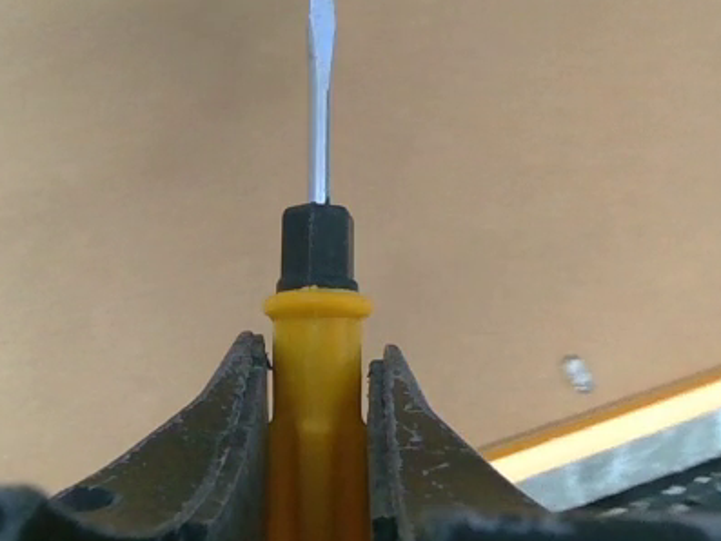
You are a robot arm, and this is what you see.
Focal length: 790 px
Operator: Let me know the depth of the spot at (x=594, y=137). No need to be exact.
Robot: 32 centimetres
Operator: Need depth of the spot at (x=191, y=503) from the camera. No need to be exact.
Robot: 7 centimetres
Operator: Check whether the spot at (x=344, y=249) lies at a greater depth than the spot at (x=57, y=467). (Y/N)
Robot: N
